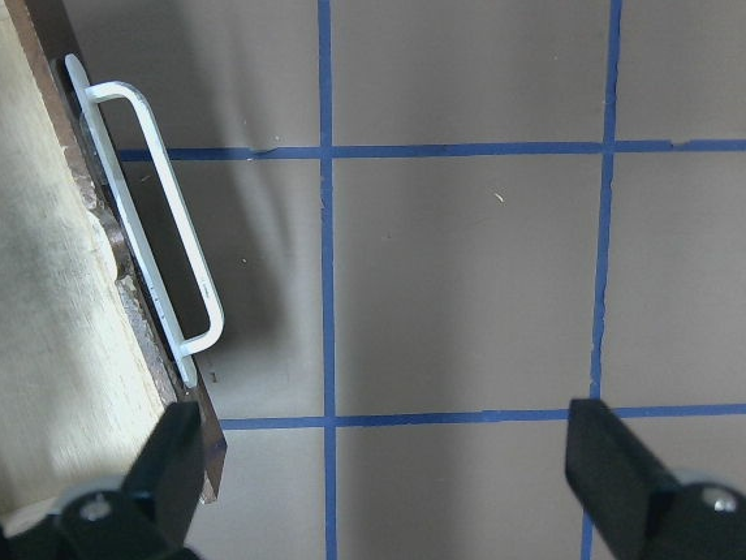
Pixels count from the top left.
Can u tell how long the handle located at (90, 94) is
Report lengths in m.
about 0.168 m
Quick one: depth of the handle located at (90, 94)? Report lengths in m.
about 0.347 m
